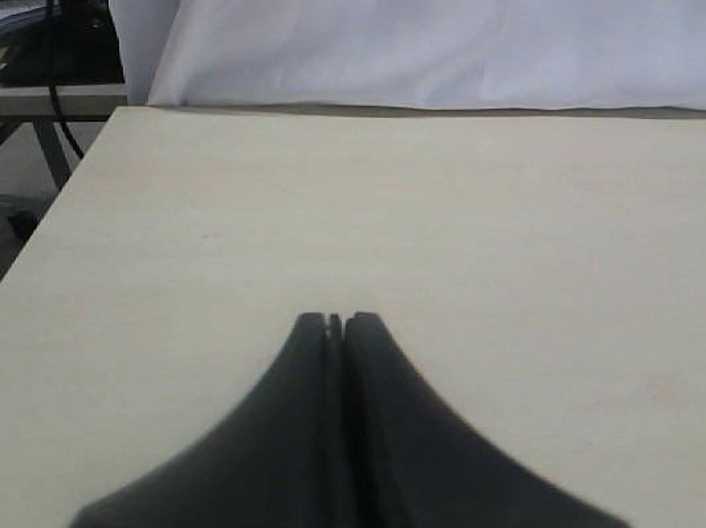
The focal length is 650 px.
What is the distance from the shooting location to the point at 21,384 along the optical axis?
37.2cm

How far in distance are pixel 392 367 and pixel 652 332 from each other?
0.335 meters

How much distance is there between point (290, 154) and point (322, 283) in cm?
18.5

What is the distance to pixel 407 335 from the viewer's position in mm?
392

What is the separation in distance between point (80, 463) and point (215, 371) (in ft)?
0.266

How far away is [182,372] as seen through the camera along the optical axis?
1.228 ft

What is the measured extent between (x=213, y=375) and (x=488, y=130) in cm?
36.5

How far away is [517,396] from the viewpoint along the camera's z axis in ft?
1.151

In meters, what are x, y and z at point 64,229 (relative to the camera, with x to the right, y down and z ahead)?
(-0.218, -0.026, 0.493)

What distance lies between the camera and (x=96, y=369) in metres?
0.378

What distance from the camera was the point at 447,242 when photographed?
18.41 inches

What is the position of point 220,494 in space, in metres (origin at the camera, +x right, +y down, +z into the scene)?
(-0.013, 0.022, 0.064)

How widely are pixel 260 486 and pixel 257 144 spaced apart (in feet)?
1.800

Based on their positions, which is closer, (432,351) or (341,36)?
(432,351)

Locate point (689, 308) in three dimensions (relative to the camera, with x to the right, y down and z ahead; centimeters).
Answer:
(20.3, 2.7, 40.2)

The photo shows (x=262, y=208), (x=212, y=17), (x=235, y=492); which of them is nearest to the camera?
(x=235, y=492)

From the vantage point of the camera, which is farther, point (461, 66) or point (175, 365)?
point (461, 66)

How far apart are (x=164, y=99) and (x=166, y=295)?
29.2cm

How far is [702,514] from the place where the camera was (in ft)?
0.956

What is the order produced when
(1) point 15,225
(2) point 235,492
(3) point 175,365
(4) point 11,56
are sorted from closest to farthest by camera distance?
1. (2) point 235,492
2. (3) point 175,365
3. (4) point 11,56
4. (1) point 15,225

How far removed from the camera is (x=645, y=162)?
1.813ft

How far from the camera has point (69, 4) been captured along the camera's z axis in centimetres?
77.1

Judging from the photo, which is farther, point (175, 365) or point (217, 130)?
point (217, 130)
